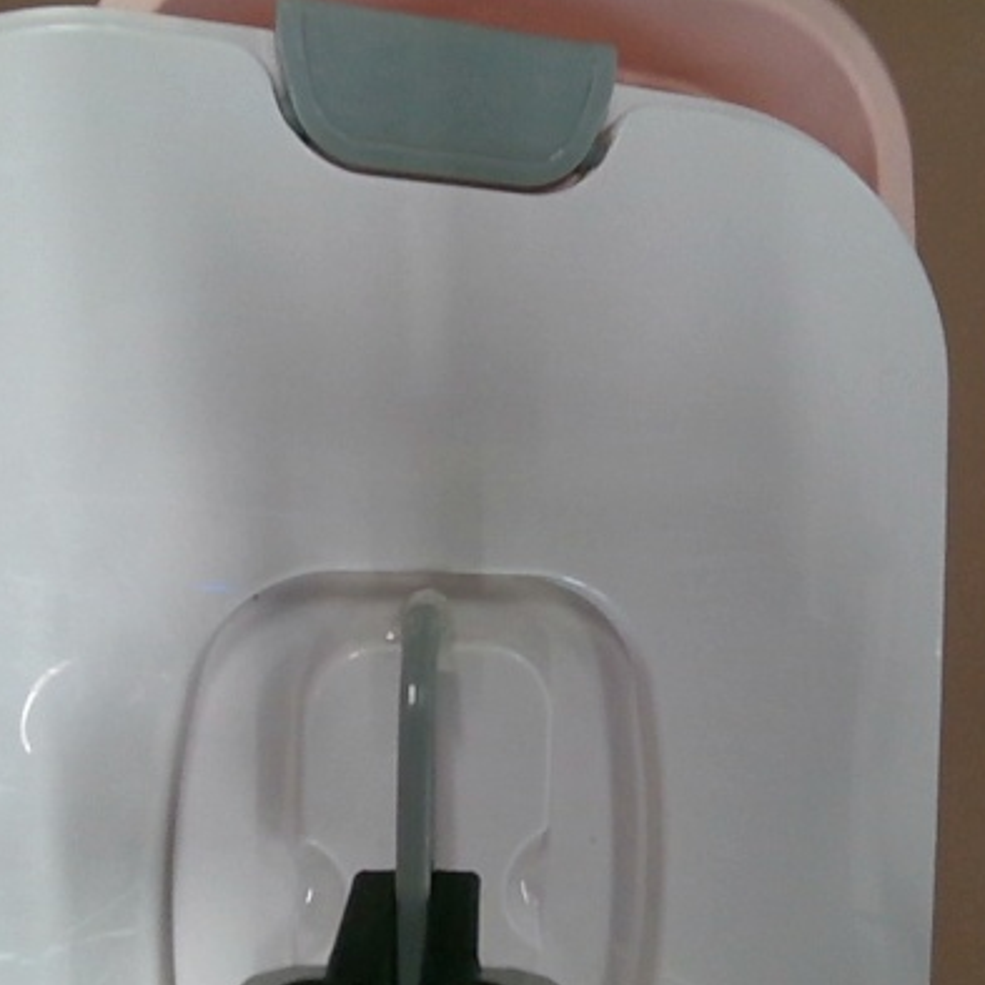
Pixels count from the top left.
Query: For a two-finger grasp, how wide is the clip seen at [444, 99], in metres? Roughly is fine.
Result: 0.03 metres
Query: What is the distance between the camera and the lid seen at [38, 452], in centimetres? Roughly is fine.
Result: 17 centimetres
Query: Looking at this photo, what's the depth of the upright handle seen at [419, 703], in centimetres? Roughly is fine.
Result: 18 centimetres
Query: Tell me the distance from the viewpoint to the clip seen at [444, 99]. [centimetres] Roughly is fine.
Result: 18 centimetres
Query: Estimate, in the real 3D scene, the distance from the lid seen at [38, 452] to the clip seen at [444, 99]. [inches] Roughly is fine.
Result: 4 inches
